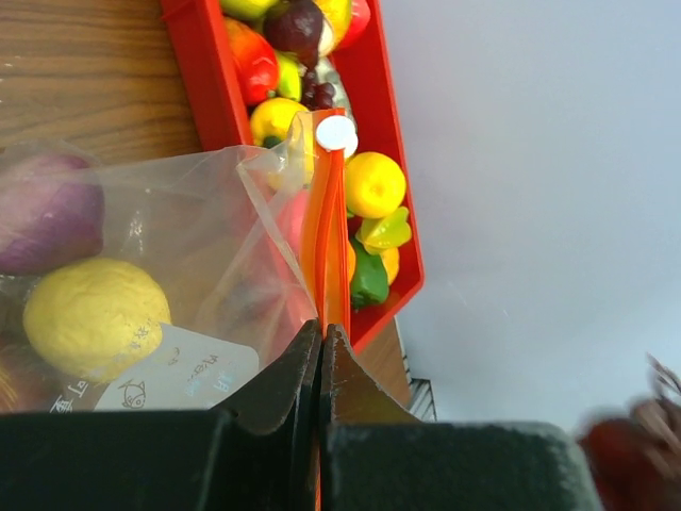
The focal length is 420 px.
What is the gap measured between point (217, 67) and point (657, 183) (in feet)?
1.713

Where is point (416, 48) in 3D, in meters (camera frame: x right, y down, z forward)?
(0.100, -0.302, 0.592)

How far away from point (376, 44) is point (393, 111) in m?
0.085

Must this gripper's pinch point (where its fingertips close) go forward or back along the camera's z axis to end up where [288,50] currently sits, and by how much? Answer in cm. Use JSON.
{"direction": "forward", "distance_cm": 21.3}

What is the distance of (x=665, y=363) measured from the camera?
0.580 meters

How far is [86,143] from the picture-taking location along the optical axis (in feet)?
1.017

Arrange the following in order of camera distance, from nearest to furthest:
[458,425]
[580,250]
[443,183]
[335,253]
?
[458,425] < [335,253] < [580,250] < [443,183]

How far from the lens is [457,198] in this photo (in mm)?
644

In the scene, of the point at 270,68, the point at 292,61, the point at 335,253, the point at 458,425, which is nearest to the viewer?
the point at 458,425

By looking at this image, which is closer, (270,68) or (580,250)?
(270,68)

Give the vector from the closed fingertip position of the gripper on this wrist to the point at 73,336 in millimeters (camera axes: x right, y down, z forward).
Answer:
(-149, 20, 88)

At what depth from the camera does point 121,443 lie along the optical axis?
3.1 centimetres

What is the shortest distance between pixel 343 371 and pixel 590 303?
2.045 ft

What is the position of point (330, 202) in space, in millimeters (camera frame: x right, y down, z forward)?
(-6, -19, 143)

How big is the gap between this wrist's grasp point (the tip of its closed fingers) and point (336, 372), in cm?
5.5

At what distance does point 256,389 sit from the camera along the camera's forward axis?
3.33 inches

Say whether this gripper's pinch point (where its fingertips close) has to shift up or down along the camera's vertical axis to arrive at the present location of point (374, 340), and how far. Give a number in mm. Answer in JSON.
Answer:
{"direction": "down", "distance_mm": 104}

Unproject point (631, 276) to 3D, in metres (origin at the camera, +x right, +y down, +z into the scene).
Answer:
(0.388, 0.024, 0.560)

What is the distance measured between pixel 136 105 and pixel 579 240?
1.848 feet

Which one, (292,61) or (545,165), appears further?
(545,165)

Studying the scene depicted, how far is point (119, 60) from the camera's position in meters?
0.331

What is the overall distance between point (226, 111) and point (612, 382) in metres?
0.664

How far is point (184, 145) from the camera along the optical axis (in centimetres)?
37.9

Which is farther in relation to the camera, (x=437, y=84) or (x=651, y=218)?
(x=437, y=84)

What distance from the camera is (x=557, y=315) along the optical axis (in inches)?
25.04

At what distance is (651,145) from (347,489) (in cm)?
61.5

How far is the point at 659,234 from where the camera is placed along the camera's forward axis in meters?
0.526
